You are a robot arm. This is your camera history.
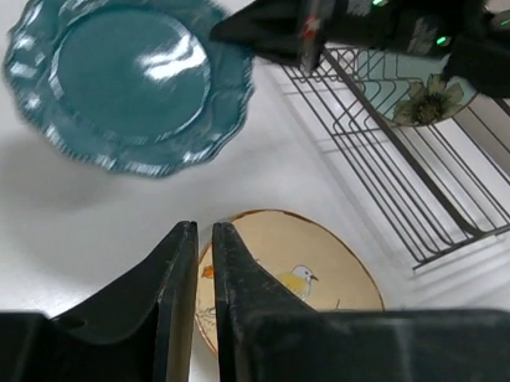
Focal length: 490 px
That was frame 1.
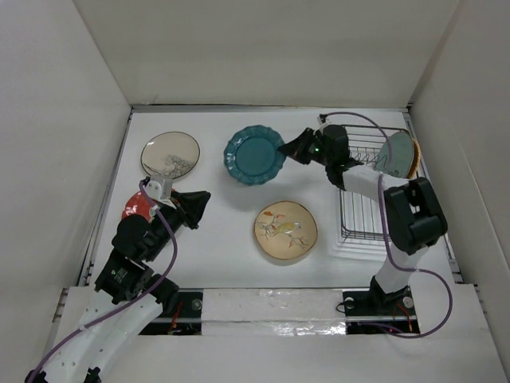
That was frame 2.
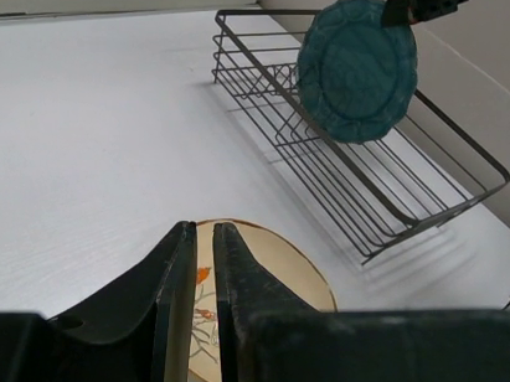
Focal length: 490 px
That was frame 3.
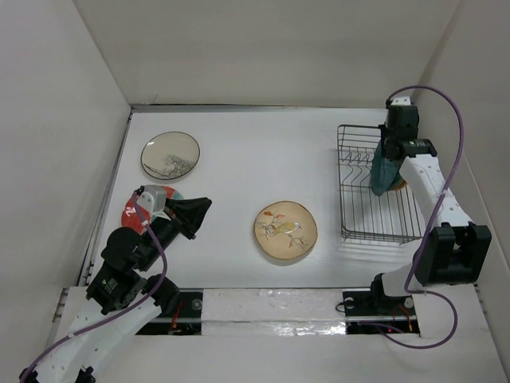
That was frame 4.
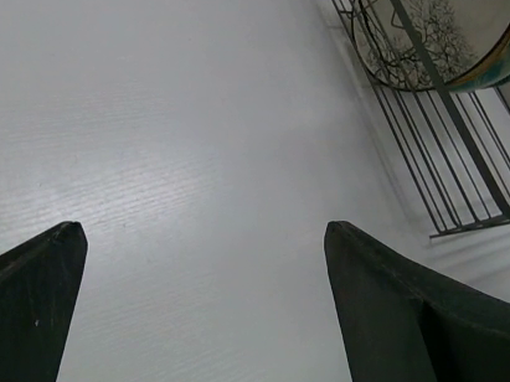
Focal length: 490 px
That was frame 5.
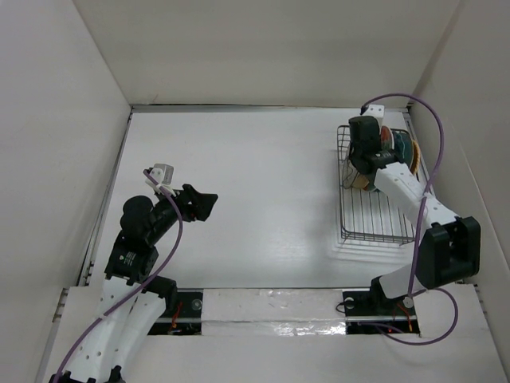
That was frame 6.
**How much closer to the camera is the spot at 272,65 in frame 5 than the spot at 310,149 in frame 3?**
0.187 m

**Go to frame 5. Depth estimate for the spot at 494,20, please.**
0.513 m

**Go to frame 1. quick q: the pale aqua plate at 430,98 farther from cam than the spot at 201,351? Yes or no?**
yes

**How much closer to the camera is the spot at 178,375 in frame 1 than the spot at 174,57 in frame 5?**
0.362 m

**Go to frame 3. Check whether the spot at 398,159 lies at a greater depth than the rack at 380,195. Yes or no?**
yes

